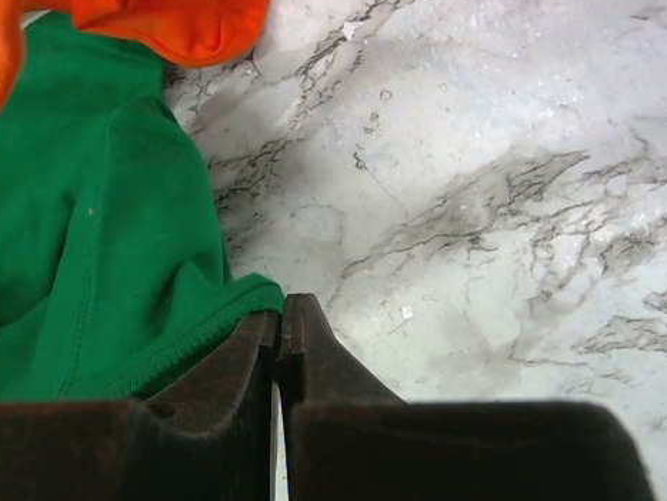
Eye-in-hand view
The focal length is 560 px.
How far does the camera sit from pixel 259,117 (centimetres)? Looking through the camera, pixel 259,117 is about 29.5 cm away.
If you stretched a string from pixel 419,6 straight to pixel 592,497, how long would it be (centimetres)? Pixel 592,497 lies at a distance from pixel 419,6 of about 27.3 cm.
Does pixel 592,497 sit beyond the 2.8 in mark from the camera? nope
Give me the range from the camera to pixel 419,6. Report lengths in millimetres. In this image, the depth of pixel 419,6 is roughly 269 mm.
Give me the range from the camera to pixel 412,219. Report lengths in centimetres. The range from the camera to pixel 412,219 is 29.4 cm.
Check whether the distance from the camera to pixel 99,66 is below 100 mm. nope
